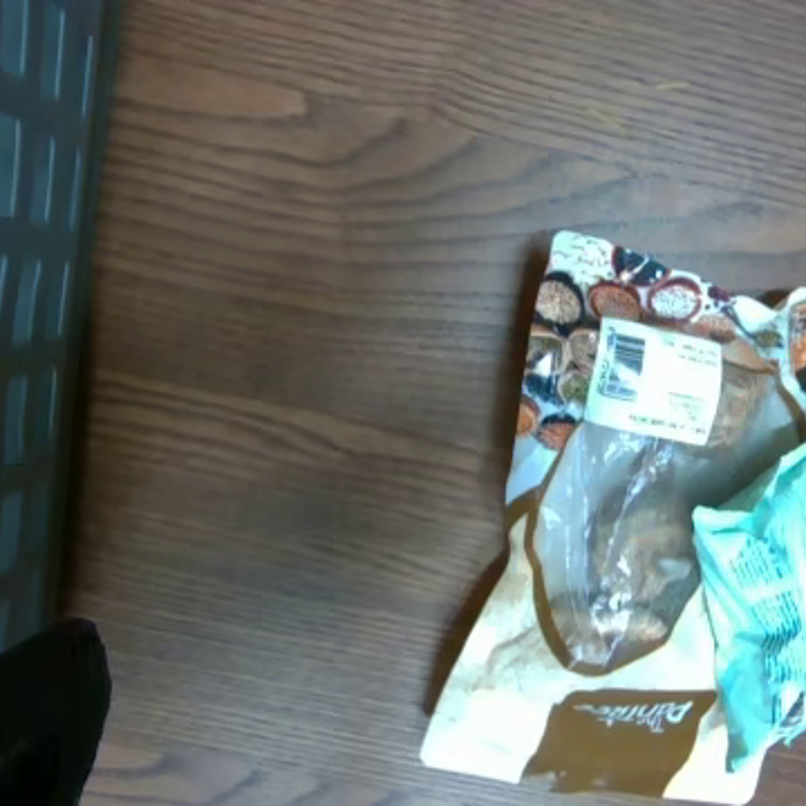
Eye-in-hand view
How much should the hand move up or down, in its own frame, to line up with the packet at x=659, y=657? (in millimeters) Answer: 148 down
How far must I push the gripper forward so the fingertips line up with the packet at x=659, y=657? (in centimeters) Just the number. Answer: 14.9
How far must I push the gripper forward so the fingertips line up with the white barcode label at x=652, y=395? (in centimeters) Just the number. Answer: 17.8
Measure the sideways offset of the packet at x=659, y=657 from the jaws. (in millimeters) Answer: 73 to the right
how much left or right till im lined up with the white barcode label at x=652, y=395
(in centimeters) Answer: 6.5 to the right
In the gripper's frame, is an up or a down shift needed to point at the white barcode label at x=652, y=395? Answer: down
